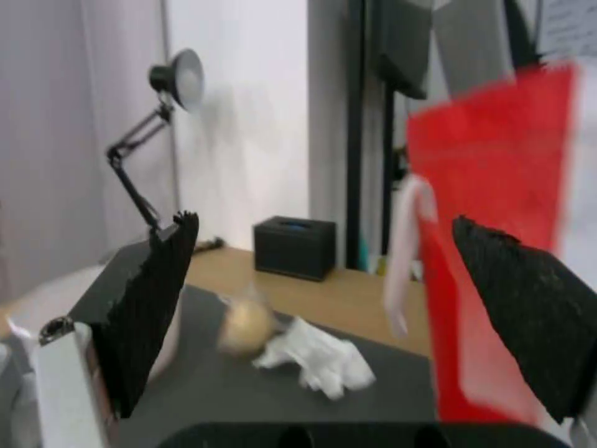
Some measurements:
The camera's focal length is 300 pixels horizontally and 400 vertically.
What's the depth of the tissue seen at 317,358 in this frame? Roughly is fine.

0.46 m.

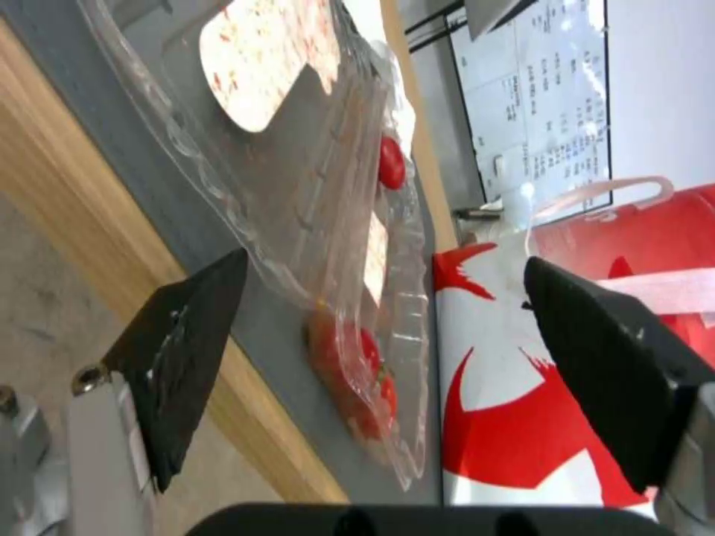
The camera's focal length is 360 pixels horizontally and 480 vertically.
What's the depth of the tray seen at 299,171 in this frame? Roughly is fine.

0.18 m.

